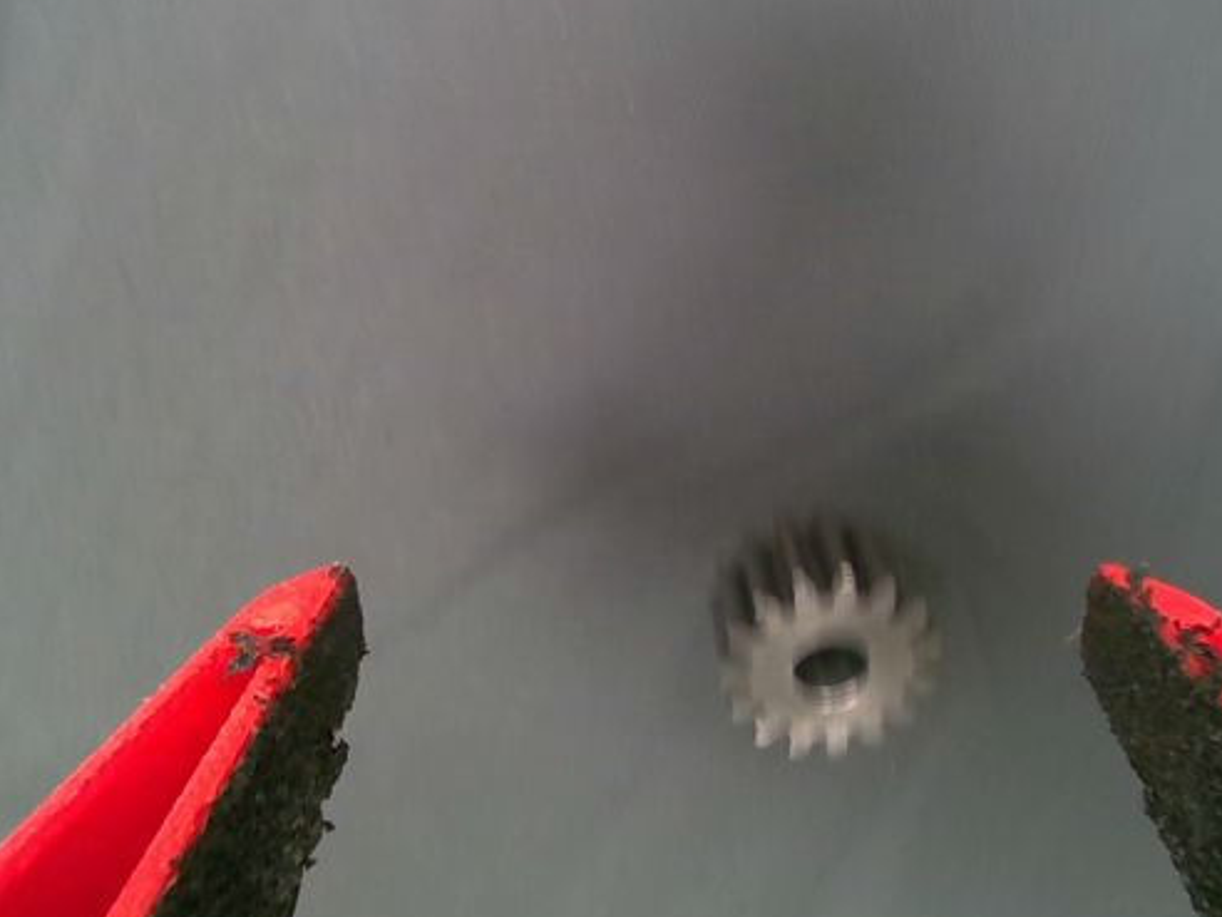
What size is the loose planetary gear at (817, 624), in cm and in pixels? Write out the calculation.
Physical size ≈ 4.5 cm
Opposite edges: (781, 524), (861, 744)
Size in the image = √((861 - 781)² + (744 - 524)²) = 234 px
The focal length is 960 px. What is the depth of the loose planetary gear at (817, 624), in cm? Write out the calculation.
Depth = focal length · physical size / size in the image = 960 · 4.5 / 234 = 18.5 cm
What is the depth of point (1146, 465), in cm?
19.3
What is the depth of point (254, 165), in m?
0.164
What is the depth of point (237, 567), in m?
0.195
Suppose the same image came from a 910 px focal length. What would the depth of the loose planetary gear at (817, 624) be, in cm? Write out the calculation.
Depth = focal length · physical size / size in the image = 910 · 4.5 / 234 = 17.5 cm
